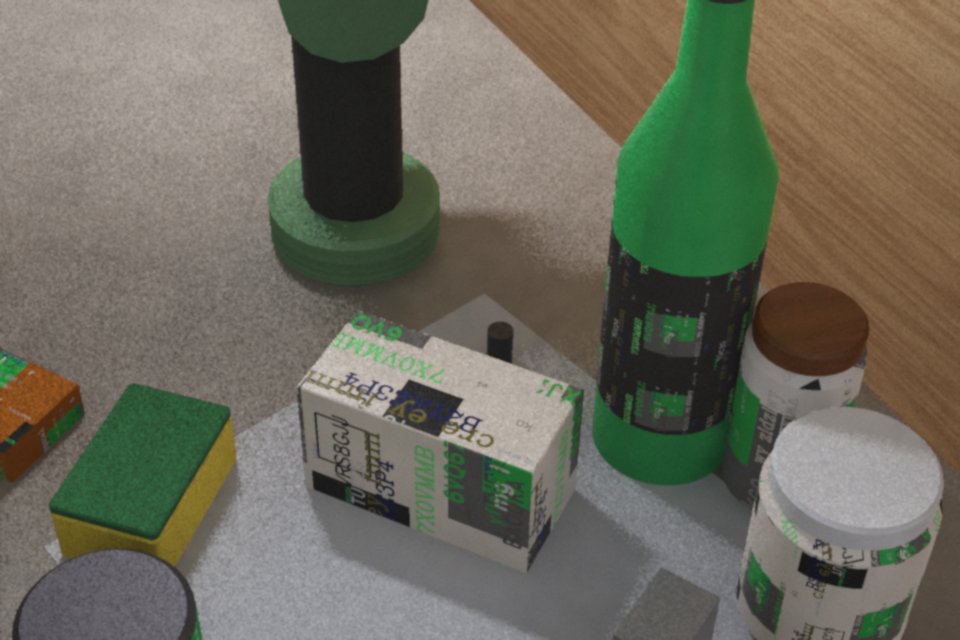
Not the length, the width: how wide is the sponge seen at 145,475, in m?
Roughly 0.069 meters
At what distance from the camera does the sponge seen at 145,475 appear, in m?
Roughly 0.788 meters
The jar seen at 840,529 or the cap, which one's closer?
The jar
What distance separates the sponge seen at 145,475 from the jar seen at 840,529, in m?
Roughly 0.341 meters
